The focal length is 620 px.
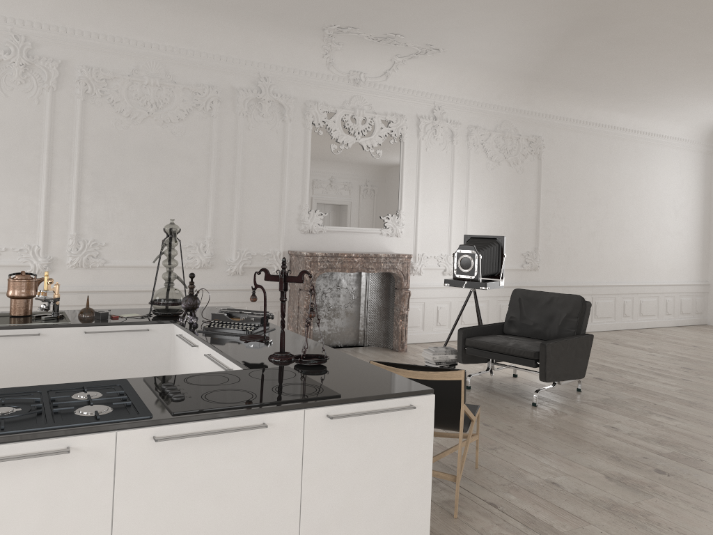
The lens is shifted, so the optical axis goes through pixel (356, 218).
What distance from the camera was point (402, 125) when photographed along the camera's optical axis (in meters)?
8.32

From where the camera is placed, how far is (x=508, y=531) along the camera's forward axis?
3.16 metres

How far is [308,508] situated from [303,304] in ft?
16.3

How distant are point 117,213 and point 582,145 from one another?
23.8 feet

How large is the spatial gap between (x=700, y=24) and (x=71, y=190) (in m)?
6.76

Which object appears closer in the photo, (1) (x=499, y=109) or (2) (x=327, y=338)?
(2) (x=327, y=338)

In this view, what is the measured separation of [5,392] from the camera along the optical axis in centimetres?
217

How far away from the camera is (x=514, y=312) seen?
654 centimetres

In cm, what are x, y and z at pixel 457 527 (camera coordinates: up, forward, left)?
(-160, 318, -52)

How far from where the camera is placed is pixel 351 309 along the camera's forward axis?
8099 mm

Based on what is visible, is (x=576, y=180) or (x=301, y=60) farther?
(x=576, y=180)

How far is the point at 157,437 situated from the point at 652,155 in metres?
11.0

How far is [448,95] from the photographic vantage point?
343 inches

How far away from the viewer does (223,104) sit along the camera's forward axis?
713cm

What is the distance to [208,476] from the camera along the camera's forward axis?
2026 millimetres

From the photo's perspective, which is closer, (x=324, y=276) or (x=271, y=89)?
(x=271, y=89)

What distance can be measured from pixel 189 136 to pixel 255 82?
1.04 m

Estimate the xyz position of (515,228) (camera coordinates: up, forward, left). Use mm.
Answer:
(-161, 9371, -2422)

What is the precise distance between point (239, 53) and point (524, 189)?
4.79 meters

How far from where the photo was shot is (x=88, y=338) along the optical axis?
373cm

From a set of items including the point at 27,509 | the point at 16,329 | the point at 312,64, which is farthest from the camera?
the point at 312,64

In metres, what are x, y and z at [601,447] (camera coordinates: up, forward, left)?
(-1.68, 4.51, -1.79)

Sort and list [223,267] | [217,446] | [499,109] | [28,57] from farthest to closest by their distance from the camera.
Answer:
[499,109] → [223,267] → [28,57] → [217,446]
